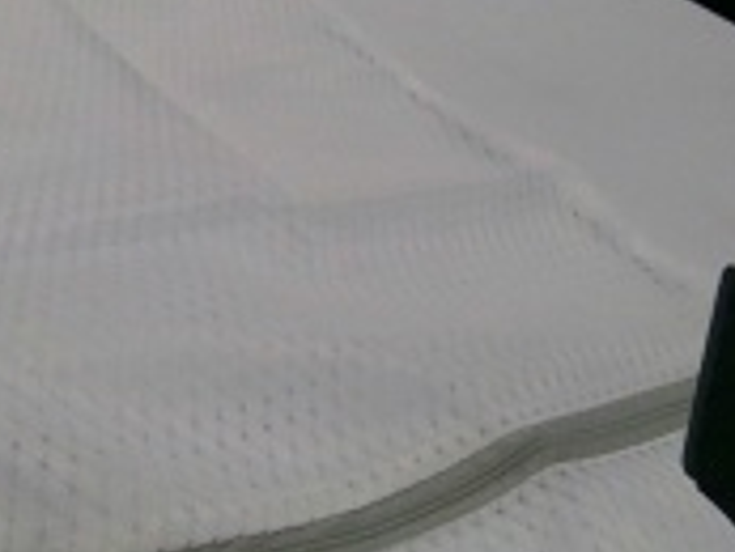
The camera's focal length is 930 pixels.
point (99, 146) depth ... 32 centimetres
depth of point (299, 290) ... 30 centimetres
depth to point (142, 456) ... 22 centimetres
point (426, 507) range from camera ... 24 centimetres
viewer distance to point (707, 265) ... 40 centimetres
